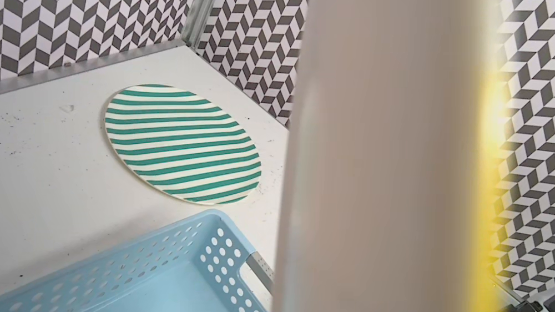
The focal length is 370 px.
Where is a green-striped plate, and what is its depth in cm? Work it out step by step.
Location: (176, 139)
Edges: (106, 108), (259, 180)
Apparent size = √((259 − 106)² + (180 − 108)²) = 169 px
True size ≈ 26.9 cm
Distance = focal length × true size / apparent size = 370 × 26.9 / 169 = 58.9 cm
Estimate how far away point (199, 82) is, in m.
0.752
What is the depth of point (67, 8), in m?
0.523
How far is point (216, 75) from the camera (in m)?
0.792
